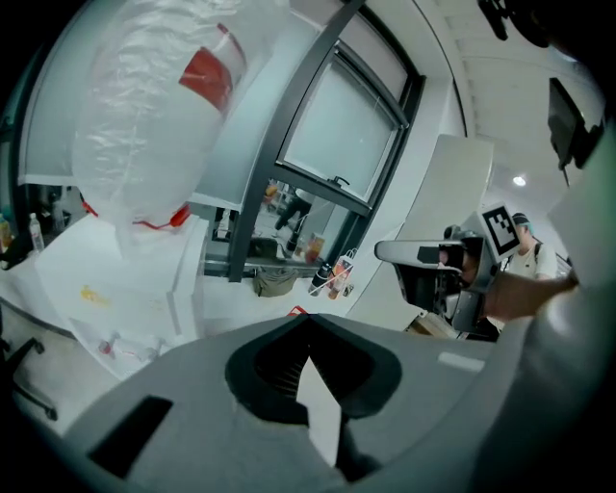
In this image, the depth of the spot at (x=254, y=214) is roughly 694 mm.
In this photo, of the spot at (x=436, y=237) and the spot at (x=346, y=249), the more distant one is the spot at (x=346, y=249).
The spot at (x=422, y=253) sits 137 mm from the camera.
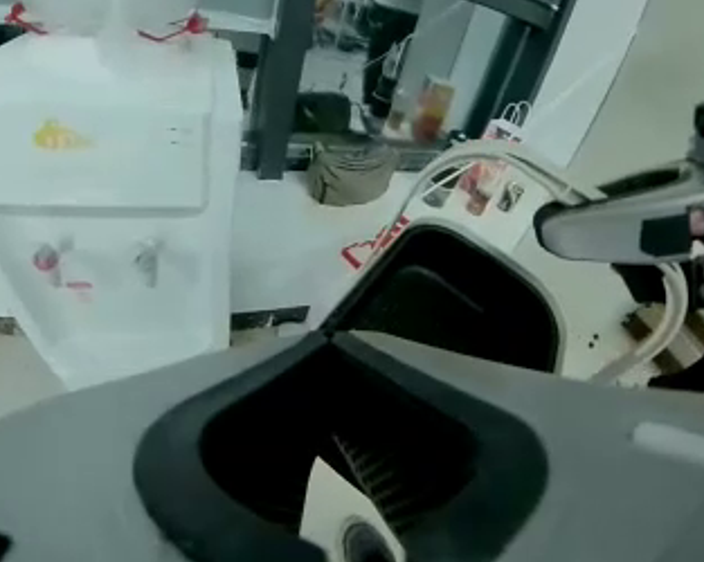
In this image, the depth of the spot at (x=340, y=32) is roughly 818 mm.
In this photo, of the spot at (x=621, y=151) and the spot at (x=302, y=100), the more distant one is the spot at (x=302, y=100).
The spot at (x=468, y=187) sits 1130 mm from the camera.
